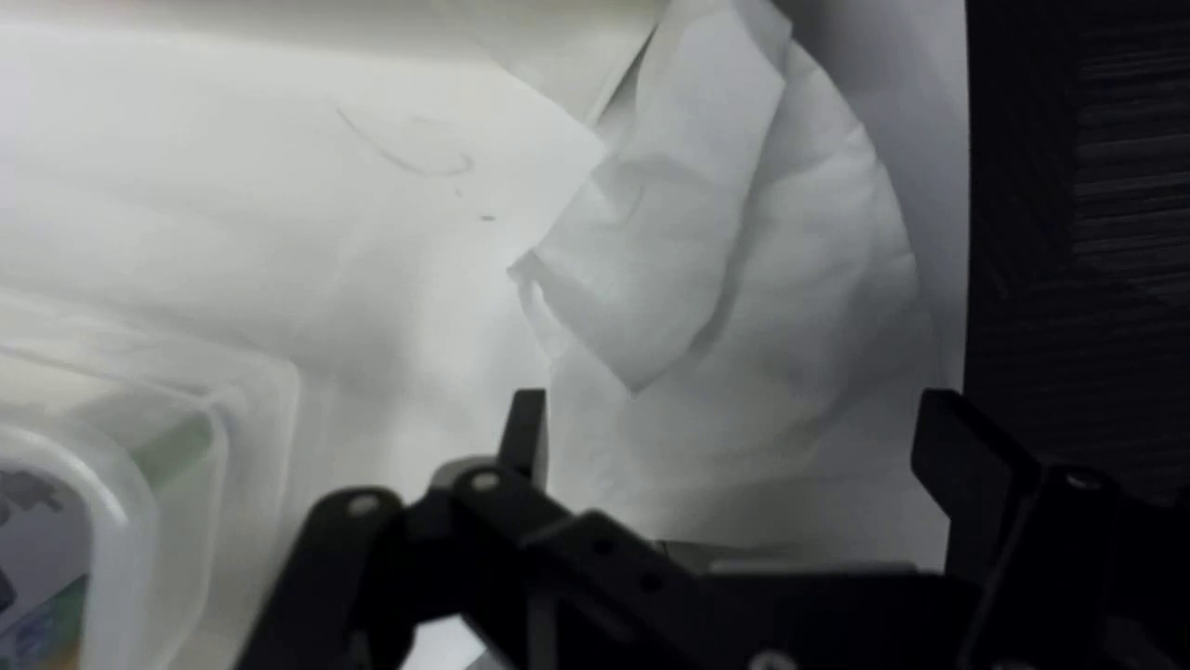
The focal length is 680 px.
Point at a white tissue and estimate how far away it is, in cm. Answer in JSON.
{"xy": [717, 277], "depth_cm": 17.4}
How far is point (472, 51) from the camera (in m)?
0.196
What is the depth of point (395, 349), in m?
0.215
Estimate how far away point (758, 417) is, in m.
0.194
